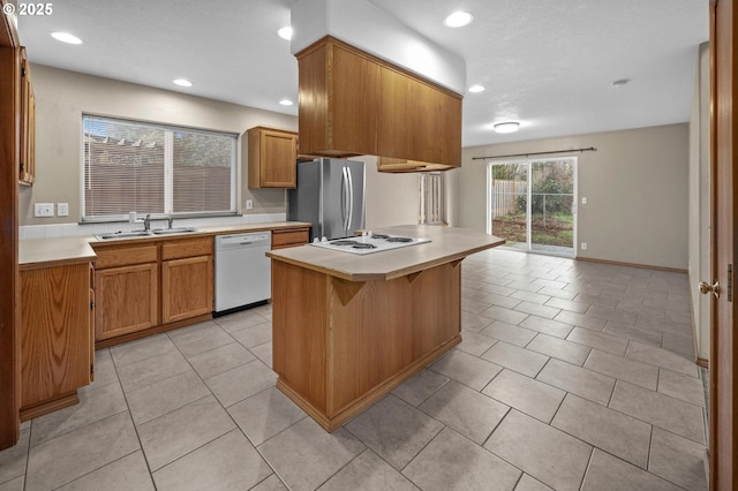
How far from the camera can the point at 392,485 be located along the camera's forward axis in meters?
1.56

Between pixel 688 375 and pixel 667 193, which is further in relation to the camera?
pixel 667 193

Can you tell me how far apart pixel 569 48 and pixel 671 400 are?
8.88 feet

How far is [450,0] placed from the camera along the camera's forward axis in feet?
7.37

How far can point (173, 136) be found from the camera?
405 centimetres

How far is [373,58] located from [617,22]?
176cm

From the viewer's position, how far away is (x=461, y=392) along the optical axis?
2.30 meters

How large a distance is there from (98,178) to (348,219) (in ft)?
8.72

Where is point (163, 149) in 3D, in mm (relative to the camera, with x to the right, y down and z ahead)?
(-2306, -1079, 3994)

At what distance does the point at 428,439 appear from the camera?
1.85 meters

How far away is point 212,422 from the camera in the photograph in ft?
6.59

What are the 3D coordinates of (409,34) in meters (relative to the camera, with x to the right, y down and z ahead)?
(0.31, -1.58, 2.66)

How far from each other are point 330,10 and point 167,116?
267 cm

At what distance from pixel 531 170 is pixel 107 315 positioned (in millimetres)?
7491

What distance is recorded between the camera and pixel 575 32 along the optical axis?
2680 mm

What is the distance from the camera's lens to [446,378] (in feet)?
8.13

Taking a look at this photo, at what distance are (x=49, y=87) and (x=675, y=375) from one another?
558 cm

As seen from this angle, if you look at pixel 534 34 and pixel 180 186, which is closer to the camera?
pixel 534 34

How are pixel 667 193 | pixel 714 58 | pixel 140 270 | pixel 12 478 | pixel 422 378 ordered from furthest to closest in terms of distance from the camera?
pixel 667 193, pixel 140 270, pixel 422 378, pixel 12 478, pixel 714 58

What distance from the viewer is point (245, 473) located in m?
1.63

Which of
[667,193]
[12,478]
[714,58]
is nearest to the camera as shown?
[714,58]

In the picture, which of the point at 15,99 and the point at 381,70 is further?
the point at 381,70

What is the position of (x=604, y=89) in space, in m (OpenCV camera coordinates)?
(2.67, -1.77, 4.03)
